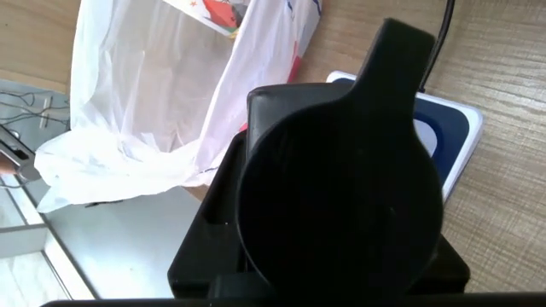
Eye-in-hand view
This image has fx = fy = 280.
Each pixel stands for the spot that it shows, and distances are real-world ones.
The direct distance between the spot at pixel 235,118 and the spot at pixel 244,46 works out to 58 mm.
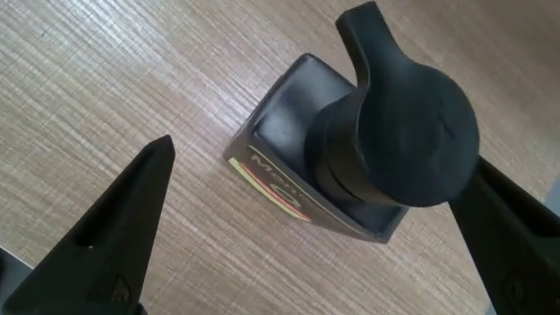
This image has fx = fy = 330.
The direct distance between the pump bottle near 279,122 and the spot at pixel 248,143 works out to 15 mm.
